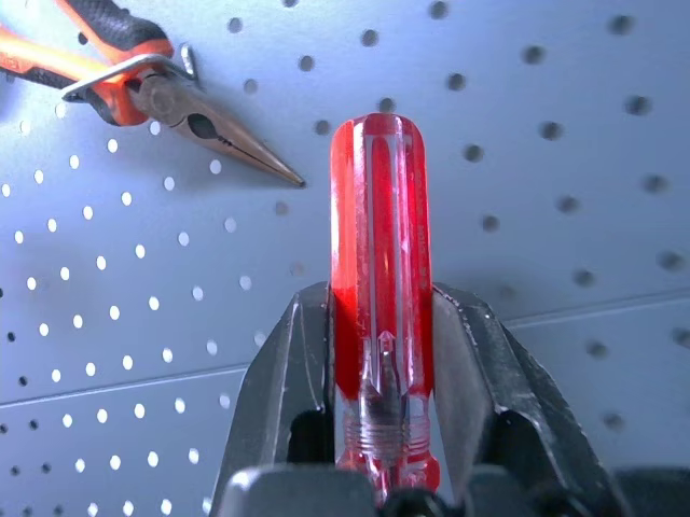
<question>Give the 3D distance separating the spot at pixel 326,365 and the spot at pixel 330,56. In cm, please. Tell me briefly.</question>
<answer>roughly 13.9 cm</answer>
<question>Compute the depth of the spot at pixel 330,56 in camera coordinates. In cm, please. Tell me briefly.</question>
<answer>Depth: 16.7 cm.</answer>
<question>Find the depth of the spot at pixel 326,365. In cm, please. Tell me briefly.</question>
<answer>The depth is 6.8 cm.</answer>
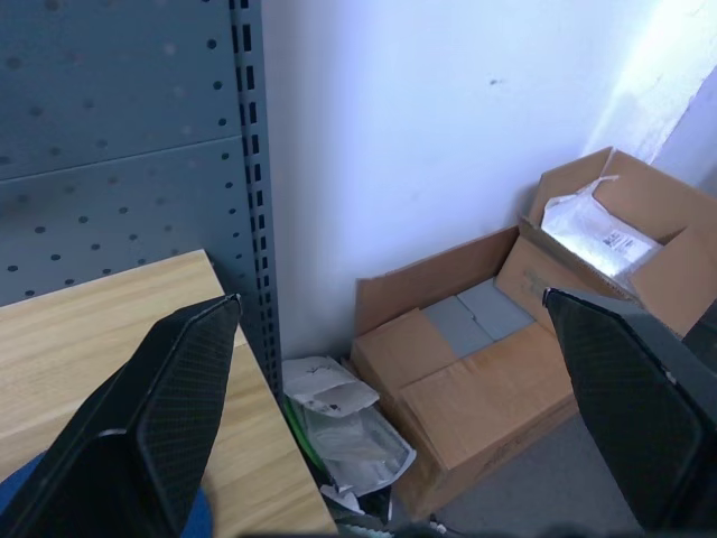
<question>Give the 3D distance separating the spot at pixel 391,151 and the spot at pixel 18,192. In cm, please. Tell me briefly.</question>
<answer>roughly 49.1 cm</answer>
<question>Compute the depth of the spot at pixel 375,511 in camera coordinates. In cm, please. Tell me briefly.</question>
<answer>Depth: 82.3 cm.</answer>
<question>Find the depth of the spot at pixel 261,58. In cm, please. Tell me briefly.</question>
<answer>The depth is 35.8 cm.</answer>
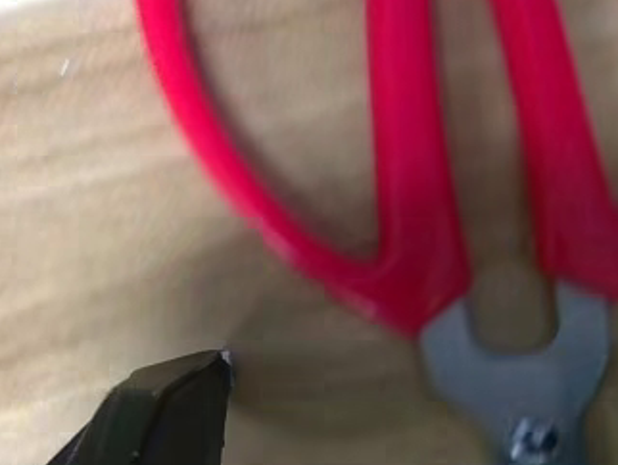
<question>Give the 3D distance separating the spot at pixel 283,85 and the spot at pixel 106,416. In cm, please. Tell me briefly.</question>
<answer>roughly 5.5 cm</answer>
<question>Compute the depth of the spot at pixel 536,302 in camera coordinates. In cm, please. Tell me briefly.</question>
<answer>Depth: 10.4 cm.</answer>
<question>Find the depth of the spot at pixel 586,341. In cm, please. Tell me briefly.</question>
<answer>The depth is 10.0 cm.</answer>
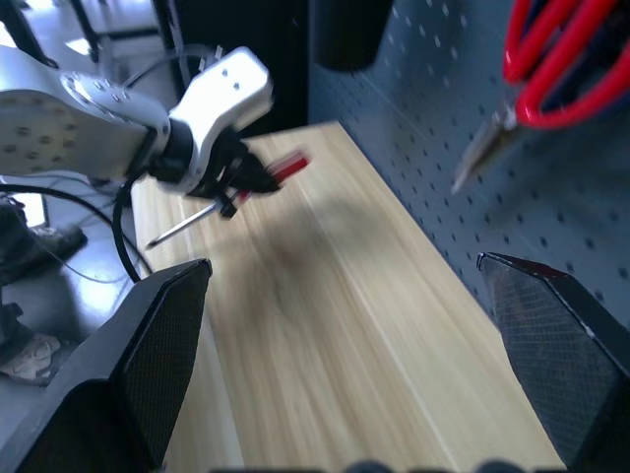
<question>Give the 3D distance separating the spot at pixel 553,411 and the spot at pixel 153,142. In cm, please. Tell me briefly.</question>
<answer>roughly 27.5 cm</answer>
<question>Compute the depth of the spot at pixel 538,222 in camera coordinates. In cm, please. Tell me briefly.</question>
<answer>Depth: 28.0 cm.</answer>
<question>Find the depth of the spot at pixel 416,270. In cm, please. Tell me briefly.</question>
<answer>The depth is 39.5 cm.</answer>
